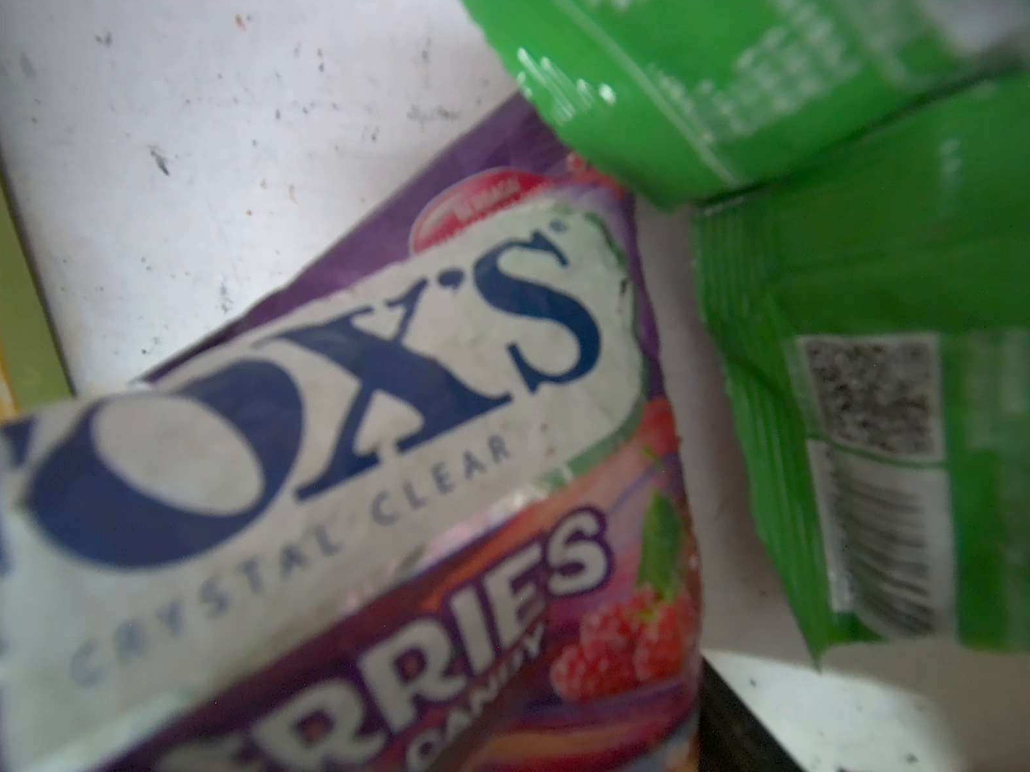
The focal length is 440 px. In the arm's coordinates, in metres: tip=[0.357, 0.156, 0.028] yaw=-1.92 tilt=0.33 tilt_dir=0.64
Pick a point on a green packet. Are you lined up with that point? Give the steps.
Green packet: pixel (921, 286)
Spot straight below the gripper: (520, 607)
Offset right in the image ≈ 0.053 m
Offset up in the image ≈ 0.073 m
Image right, in the arm's axes = (cos(yaw), sin(yaw)) = (cos(-1.92), sin(-1.92)) = (-0.342, -0.940)
Image up, in the arm's axes = (-sin(yaw), cos(yaw)) = (0.940, -0.342)
Move = offset right * image right + offset up * image up = 0.053 * (-0.342, -0.940) + 0.073 * (0.940, -0.342) = (0.050, -0.075) m
Target = tip + move = (0.357, 0.156) + (0.050, -0.075) = (0.407, 0.081) m
Length of the move = sqrt(0.050^2 + (-0.075)^2) = 0.090 m
Lined up (within 0.02 m)? 0.090 >= 0.02, so no
